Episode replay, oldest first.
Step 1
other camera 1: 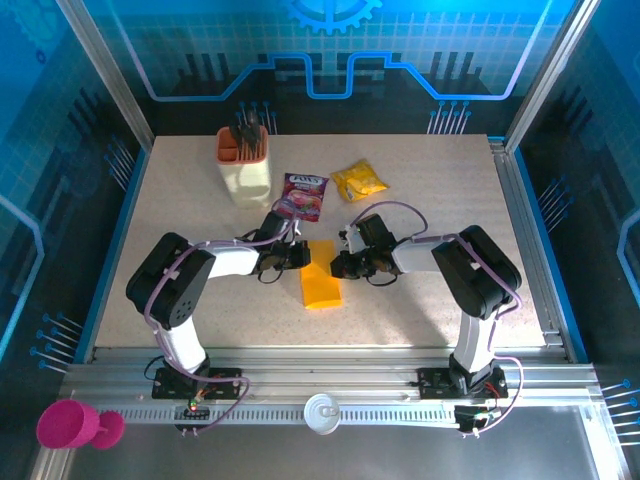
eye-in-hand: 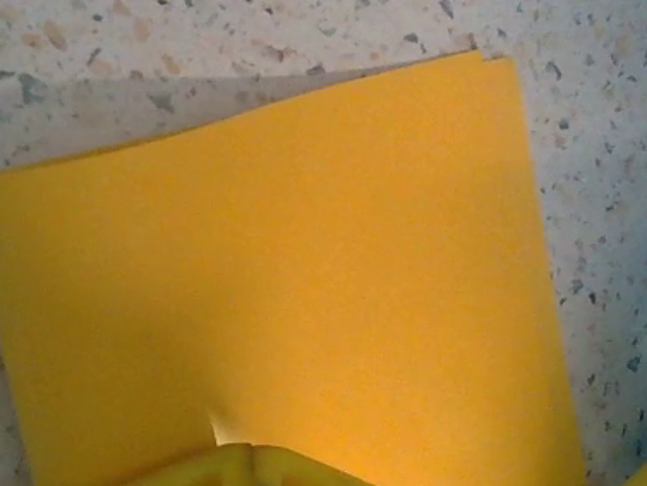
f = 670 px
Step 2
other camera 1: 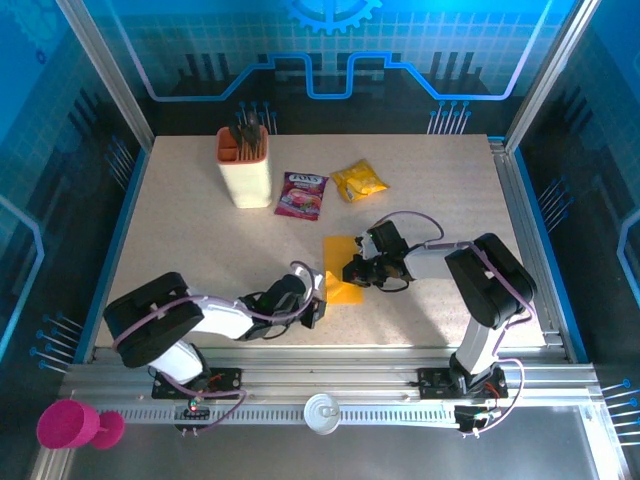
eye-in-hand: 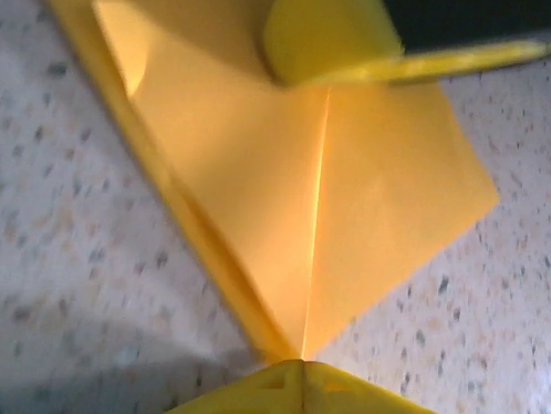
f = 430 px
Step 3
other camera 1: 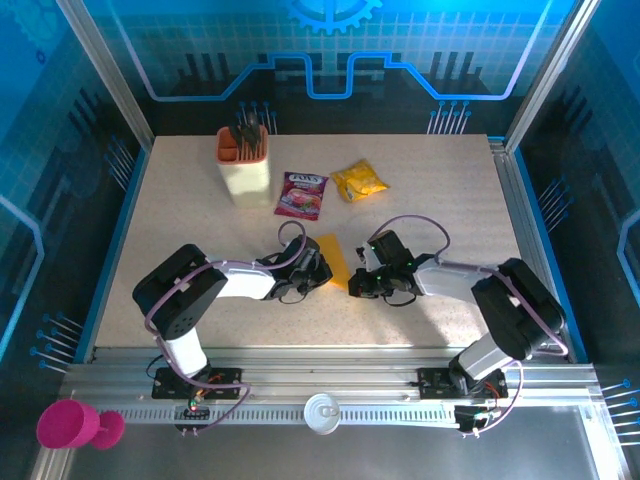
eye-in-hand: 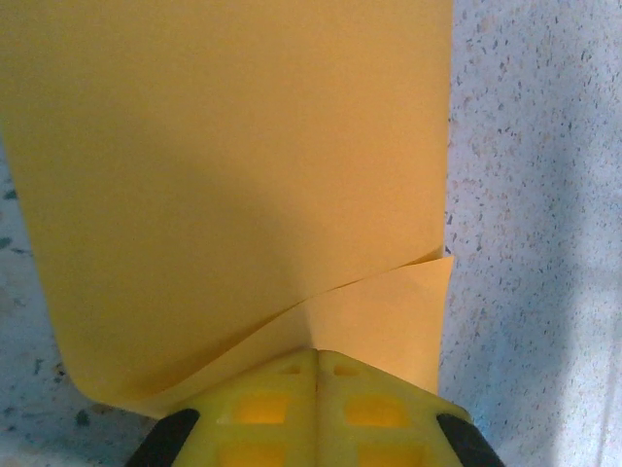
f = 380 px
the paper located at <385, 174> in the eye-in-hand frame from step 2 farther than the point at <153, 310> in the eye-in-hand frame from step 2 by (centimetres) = 3.4
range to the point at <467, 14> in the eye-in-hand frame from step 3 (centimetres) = 11.2
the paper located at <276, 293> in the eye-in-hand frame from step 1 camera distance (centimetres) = 9.5
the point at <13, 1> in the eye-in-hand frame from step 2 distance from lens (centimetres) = 9.7
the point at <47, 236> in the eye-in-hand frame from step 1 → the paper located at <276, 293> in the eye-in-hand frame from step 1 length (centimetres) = 3.3
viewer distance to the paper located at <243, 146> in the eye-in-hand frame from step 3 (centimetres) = 7.3
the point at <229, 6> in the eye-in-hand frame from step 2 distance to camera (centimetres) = 11.9
